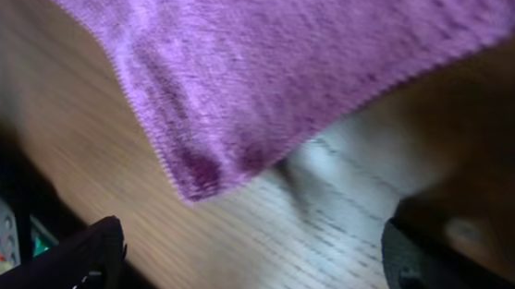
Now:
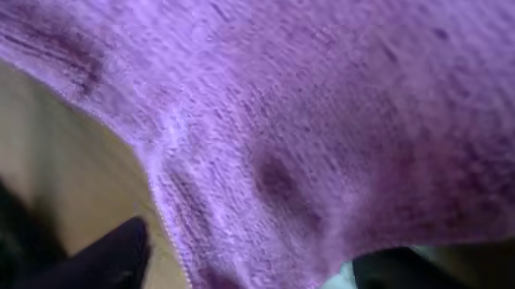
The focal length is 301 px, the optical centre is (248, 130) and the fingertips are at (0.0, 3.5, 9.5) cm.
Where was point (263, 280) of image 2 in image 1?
[237, 151]
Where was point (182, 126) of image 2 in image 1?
[153, 4]
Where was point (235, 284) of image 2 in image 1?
[209, 161]
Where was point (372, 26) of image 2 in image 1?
out of view
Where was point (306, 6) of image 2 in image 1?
out of view
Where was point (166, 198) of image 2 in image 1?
[137, 82]
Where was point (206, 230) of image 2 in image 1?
[180, 112]
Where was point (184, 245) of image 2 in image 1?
[158, 128]
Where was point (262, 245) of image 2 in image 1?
[239, 118]
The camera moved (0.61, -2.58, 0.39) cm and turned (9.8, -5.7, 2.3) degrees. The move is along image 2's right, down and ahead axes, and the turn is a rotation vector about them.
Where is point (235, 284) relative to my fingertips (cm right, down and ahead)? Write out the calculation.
In image 1: (209, 161)
Lens distortion: small
With the camera's turn undone = (209, 161) rotated by (-9.8, 5.7, -2.3) degrees = (241, 215)
Shift in y = 215 - 284 = -69 px
Pixels from centre = 215 - 130 = 85 px
Depth = (focal length * move down - pixels from centre * move ahead) / shift = (301 * (-2.58) - 85 * 0.39) / (-69) = (-776.58 - 33.15) / (-69) = -809.73 / (-69) = 11.7 cm
Right of the camera = (x - centre x) * depth / focal length = (235 - 248) * 11.7 / 301 = -0.5 cm
Down from the camera = (y - centre y) * depth / focal length = (284 - 130) * 11.7 / 301 = 6.0 cm
From the fingertips = (right, down, depth) - fingertips = (-0.5, 6.0, 11.7) - (0.0, 3.5, 9.5) = (-0.5, 2.5, 2.2) cm
Would the fingertips close on that exact spot? no
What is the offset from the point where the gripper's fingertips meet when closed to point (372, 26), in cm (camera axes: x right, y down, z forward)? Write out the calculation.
In image 1: out of view, so can't triangulate
Depth: about 8.4 cm
Right of the camera = (x - centre x) * depth / focal length = (372 - 248) * 8.4 / 301 = 3.5 cm
Down from the camera = (y - centre y) * depth / focal length = (26 - 130) * 8.4 / 301 = -2.9 cm
From the fingertips = (right, down, depth) - fingertips = (3.5, -2.9, 8.4) - (0.0, 3.5, 9.5) = (3.5, -6.4, -1.1) cm
Would the fingertips close on that exact spot? no
